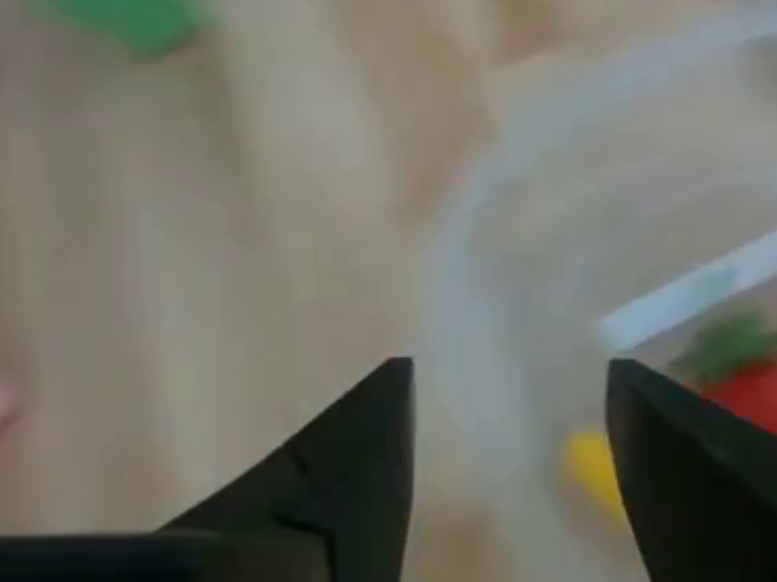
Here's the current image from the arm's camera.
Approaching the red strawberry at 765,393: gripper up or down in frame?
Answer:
down
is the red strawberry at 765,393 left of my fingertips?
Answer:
no
